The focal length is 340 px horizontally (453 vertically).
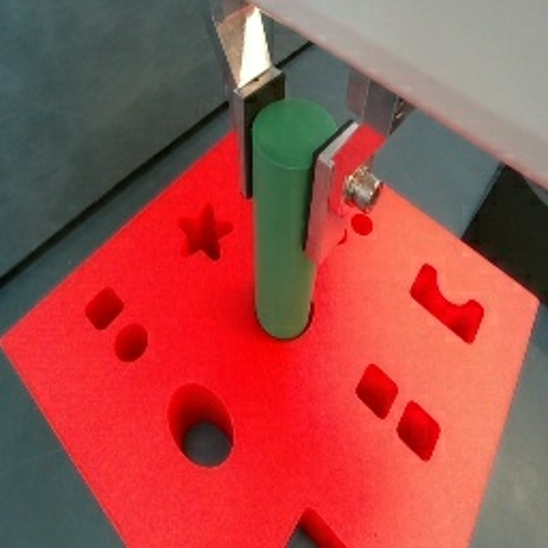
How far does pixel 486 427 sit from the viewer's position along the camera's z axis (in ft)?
0.56

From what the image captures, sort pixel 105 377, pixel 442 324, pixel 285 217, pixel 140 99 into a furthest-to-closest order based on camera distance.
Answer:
pixel 140 99, pixel 442 324, pixel 105 377, pixel 285 217

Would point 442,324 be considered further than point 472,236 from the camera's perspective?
No

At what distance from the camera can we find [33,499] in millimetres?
192

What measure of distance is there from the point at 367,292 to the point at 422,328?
1.39 inches

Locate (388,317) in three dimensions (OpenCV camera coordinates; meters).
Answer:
(0.072, 0.018, 0.199)

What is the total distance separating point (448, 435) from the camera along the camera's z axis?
16.9 centimetres

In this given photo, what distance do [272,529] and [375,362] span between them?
0.08 meters

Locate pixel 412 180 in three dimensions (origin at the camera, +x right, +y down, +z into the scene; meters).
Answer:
(0.142, -0.070, 0.327)

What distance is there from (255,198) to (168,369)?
8.8 centimetres

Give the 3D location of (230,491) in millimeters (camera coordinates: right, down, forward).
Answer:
(-17, 74, 154)

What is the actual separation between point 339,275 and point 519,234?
0.16 metres

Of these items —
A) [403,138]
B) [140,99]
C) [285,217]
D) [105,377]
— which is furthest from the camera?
[403,138]

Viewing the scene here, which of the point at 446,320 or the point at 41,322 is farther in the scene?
the point at 446,320

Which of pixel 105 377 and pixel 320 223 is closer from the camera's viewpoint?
pixel 320 223

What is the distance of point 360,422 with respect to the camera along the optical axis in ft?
0.56

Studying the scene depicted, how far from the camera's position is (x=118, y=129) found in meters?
0.30

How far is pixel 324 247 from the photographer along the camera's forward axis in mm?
132

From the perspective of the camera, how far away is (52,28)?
0.27 metres

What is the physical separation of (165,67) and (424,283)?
10.87 inches

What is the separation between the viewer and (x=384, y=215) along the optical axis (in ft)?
0.77

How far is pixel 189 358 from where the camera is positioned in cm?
18.2

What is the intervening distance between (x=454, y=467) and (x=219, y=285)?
14.4 cm
